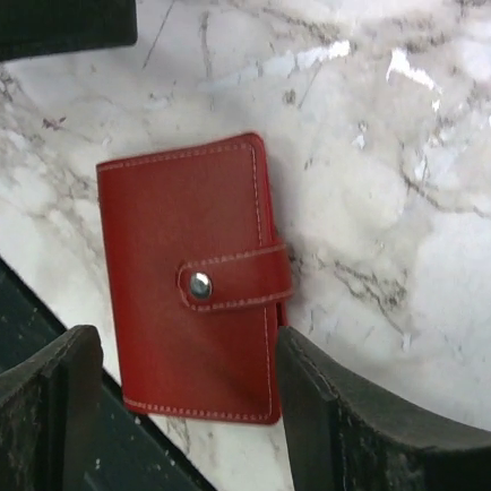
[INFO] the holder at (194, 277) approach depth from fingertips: 36 millimetres
